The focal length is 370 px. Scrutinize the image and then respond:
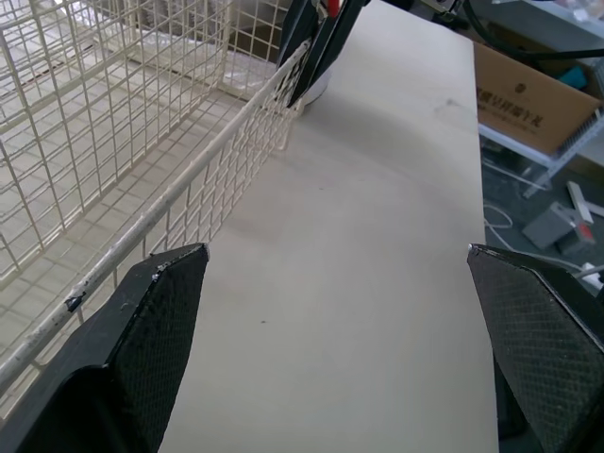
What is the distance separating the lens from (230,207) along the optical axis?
0.253 m

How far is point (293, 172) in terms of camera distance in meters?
0.299

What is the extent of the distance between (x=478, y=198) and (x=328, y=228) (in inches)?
6.74

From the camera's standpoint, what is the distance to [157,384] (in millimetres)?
68

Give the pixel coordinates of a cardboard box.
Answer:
[533,95]

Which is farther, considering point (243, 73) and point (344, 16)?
point (243, 73)

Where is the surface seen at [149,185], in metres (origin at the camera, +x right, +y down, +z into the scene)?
(-0.102, -0.028, 0.250)

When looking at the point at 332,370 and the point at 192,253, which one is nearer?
the point at 192,253

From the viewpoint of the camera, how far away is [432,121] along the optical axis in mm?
421

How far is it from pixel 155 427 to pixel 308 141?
0.287 m

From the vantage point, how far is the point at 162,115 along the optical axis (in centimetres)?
29.2

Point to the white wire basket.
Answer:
[142,142]

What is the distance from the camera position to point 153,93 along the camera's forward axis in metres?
0.303

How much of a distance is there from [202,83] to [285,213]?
0.150 metres

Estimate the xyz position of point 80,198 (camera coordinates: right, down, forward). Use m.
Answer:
(-0.136, -0.018, 0.228)

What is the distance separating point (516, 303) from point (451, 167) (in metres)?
0.321

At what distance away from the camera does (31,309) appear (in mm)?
183

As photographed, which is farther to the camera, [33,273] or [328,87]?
[328,87]

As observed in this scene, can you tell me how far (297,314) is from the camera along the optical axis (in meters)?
0.219
